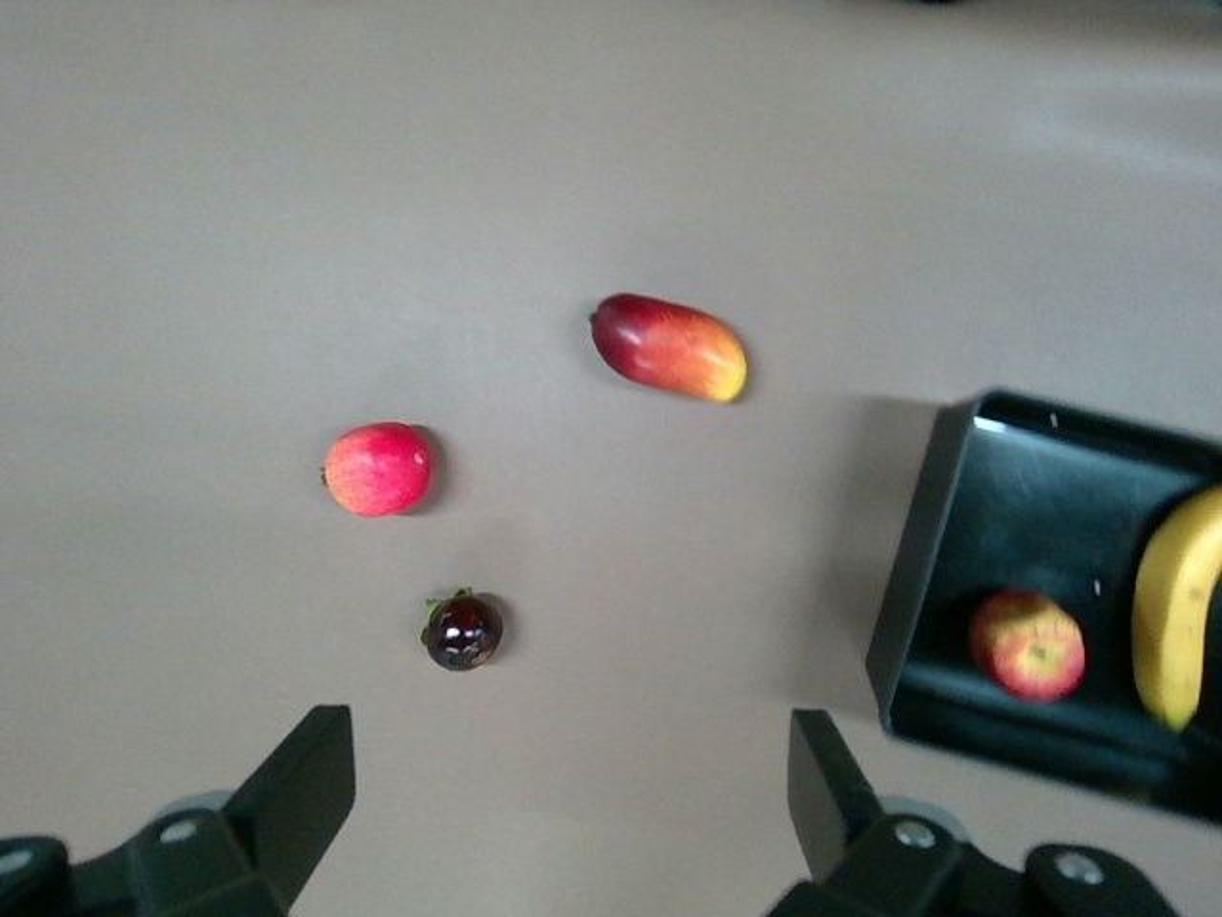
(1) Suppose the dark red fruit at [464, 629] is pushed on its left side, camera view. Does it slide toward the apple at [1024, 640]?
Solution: Yes
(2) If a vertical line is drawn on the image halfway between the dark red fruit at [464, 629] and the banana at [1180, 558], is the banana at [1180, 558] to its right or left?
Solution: Right
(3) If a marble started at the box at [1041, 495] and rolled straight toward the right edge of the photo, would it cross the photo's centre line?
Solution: No
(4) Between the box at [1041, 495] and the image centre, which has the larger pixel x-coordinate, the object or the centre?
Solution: The object
